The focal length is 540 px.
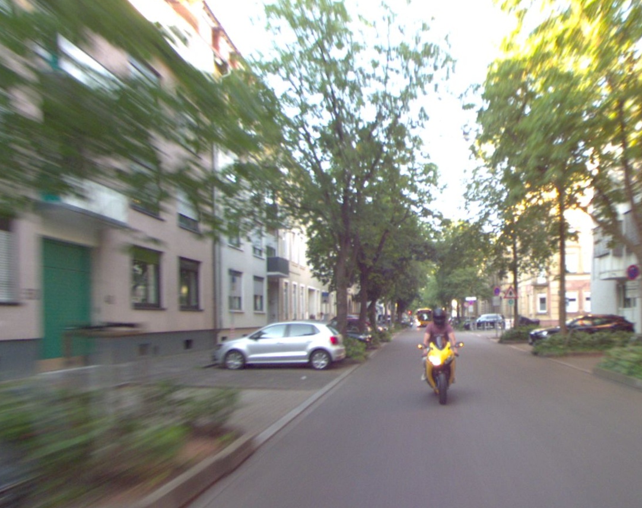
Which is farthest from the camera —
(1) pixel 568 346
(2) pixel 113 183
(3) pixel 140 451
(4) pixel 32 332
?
(1) pixel 568 346

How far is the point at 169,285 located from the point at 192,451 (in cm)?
1443

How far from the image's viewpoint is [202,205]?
7.32 meters

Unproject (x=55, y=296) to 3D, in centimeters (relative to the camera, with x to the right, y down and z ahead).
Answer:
(-627, 119, 1458)

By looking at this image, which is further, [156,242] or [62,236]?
[156,242]

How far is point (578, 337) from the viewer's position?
1942cm

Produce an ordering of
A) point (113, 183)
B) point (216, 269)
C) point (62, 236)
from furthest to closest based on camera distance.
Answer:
point (216, 269), point (62, 236), point (113, 183)

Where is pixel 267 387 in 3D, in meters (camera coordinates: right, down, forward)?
(-1.15, 3.15, 12.66)

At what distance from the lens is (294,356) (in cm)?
1586

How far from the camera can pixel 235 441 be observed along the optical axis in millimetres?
6727

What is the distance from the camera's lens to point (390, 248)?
32326 millimetres

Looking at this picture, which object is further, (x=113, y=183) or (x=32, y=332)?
(x=32, y=332)

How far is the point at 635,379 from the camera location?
34.8 feet

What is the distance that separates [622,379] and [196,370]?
37.5ft

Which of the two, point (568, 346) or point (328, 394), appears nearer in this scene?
point (328, 394)

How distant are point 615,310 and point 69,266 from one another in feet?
86.9

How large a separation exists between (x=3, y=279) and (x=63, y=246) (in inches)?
92.9

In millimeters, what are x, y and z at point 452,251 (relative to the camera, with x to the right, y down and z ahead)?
(7714, -62, 30472)

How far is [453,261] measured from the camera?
30.1 metres

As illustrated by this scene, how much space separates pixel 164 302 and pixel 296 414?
11.1 meters

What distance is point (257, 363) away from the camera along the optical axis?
1598cm

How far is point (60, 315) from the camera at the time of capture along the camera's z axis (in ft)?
48.3

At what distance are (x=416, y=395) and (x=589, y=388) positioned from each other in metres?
4.23
